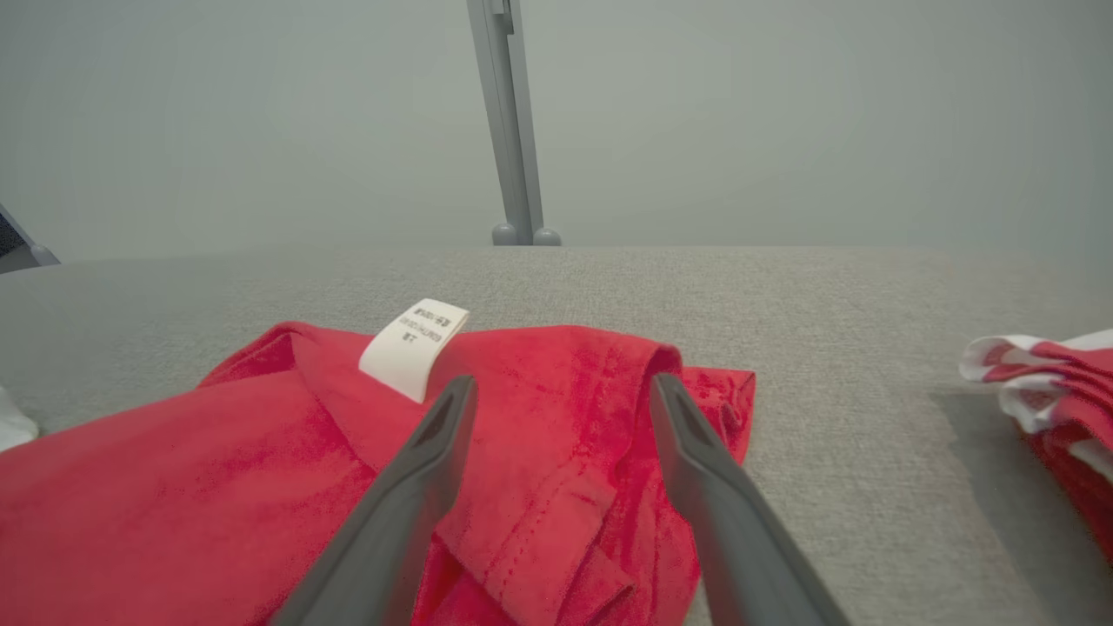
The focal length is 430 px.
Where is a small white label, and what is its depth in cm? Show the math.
Pixel: (403, 349)
Opposite edges: (388, 385), (433, 300)
Apparent size = sqrt((433 - 388)^2 + (385 - 300)^2) = 96 px
True size ≈ 2.9 cm
Depth = focal length * true size / apparent size = 430 * 2.9 / 96 = 13.0 cm
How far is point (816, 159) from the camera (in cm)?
49.6
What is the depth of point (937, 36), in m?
0.399
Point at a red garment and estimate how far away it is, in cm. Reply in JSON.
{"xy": [176, 505], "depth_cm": 11.1}
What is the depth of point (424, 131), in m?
0.568
